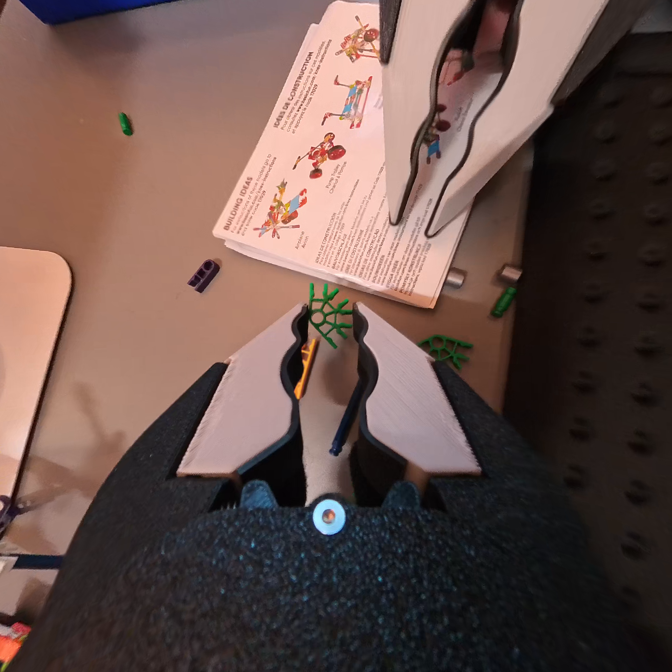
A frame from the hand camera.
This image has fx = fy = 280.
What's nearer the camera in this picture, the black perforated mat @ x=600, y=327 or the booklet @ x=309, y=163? the black perforated mat
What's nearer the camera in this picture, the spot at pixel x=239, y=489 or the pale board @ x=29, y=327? the spot at pixel x=239, y=489
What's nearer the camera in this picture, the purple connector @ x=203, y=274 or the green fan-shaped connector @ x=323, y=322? the green fan-shaped connector
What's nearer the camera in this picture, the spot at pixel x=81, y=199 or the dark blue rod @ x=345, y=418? the dark blue rod @ x=345, y=418
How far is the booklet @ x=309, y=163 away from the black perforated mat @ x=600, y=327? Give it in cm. 18.6 centimetres
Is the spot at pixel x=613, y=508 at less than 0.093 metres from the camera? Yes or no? no
